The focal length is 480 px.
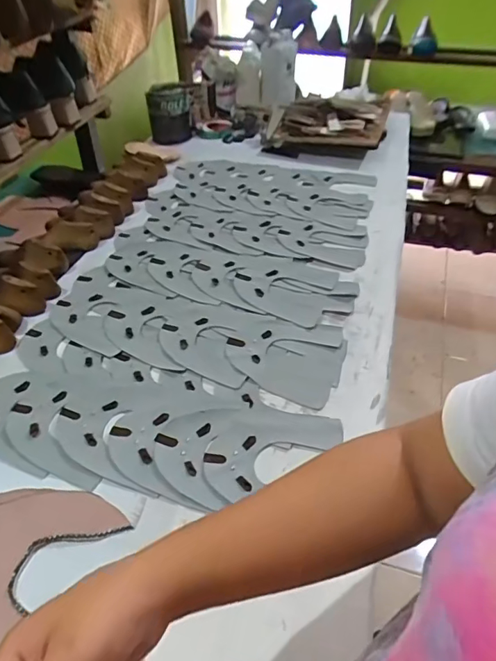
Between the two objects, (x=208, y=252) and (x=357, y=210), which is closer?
(x=208, y=252)

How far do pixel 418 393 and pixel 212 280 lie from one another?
1088mm

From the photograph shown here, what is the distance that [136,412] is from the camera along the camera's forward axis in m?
0.62

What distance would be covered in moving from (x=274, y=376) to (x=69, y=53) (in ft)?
3.27

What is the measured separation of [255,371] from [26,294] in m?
0.39

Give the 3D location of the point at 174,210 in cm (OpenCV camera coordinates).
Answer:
(-15.7, -25.6, 101.6)

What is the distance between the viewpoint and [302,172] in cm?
112.5

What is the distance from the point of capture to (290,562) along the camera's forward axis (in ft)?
0.99

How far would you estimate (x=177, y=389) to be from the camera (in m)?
0.66

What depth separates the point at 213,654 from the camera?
427mm

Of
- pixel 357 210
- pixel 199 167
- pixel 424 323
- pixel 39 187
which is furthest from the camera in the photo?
pixel 424 323

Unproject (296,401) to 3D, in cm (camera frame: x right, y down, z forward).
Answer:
(6.4, 9.5, 63.4)

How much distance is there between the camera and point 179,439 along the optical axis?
23.28 inches

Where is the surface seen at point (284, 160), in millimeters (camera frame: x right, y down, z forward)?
(90, -419, 1167)

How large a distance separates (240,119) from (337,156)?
1.048ft

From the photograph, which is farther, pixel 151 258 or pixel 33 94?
pixel 33 94

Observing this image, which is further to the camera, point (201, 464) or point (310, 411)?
point (310, 411)

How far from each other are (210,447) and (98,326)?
0.29m

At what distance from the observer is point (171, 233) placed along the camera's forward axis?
944 mm

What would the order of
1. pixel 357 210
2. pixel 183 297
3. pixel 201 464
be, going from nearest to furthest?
pixel 201 464 → pixel 183 297 → pixel 357 210

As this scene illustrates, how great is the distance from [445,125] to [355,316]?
3.692 feet

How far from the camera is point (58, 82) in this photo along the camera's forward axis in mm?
1030

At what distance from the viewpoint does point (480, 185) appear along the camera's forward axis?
171.0cm
